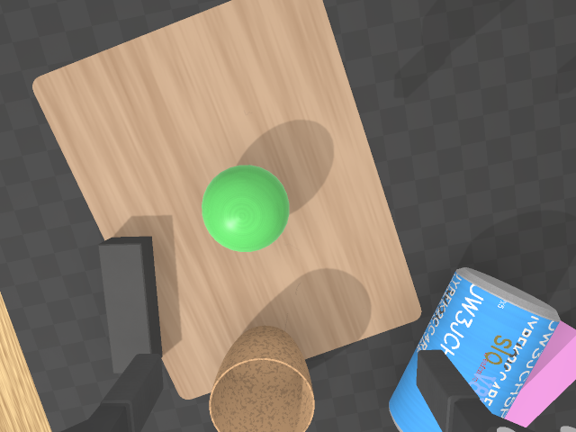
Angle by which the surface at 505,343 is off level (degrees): 16
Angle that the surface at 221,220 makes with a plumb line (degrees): 64
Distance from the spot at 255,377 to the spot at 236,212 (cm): 15.0
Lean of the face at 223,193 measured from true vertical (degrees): 54
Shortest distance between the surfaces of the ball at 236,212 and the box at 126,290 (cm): 4.8
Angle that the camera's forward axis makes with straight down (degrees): 10
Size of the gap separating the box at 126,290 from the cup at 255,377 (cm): 4.9
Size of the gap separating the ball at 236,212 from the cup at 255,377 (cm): 6.3
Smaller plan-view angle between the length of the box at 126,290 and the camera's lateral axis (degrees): 89
